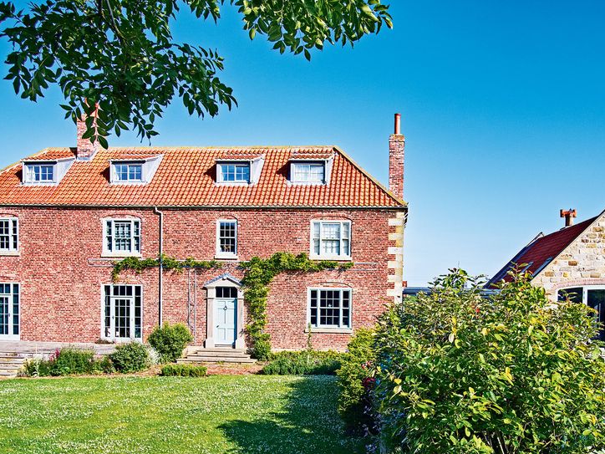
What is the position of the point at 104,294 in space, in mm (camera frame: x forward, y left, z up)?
(22488, 8626, -3008)

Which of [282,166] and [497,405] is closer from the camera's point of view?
[497,405]

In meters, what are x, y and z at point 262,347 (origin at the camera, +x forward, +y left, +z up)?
(20.92, 1.64, -5.08)

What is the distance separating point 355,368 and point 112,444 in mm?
5327

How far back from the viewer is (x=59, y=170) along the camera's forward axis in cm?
2407

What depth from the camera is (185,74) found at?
622cm

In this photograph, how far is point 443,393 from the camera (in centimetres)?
485

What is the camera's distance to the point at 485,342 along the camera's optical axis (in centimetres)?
482

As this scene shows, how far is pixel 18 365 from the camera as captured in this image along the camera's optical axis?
2003 cm

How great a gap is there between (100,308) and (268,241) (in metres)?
7.93

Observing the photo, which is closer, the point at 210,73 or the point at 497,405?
the point at 497,405

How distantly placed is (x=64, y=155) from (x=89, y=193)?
11.2 ft

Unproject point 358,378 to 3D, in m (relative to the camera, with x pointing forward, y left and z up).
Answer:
(10.60, -1.24, -3.29)

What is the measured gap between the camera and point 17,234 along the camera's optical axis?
23.0 m

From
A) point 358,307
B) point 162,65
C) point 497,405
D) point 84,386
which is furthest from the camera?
point 358,307

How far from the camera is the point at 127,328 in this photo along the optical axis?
22.3 m

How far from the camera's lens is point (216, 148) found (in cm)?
2562

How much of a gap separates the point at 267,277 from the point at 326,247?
2.82 m

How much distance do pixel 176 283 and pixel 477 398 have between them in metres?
19.1

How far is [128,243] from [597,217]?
1915 centimetres

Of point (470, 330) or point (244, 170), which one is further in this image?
point (244, 170)

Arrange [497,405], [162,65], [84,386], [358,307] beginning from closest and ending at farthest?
[497,405] → [162,65] → [84,386] → [358,307]

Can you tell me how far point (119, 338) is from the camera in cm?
2226
